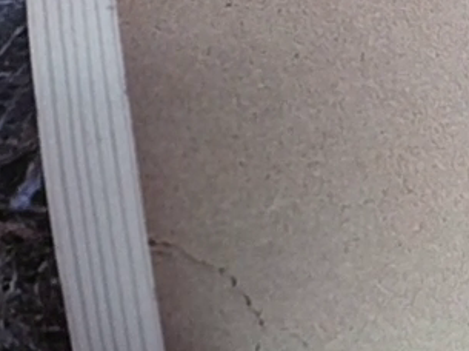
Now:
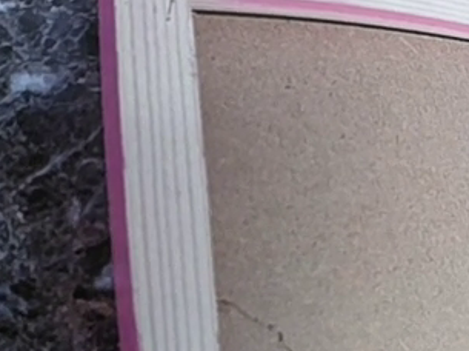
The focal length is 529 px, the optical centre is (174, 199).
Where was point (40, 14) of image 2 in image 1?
out of view
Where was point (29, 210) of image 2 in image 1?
out of view
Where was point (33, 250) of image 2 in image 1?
out of view
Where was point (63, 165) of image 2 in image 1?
out of view
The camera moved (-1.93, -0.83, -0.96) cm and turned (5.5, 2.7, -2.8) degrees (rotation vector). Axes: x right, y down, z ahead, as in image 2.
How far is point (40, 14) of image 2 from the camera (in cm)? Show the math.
Same point in image 1: out of view, so can't triangulate
Depth by eye ≈ 10.3 cm
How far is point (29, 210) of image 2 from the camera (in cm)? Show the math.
Same point in image 1: out of view, so can't triangulate
Depth by eye ≈ 10.0 cm
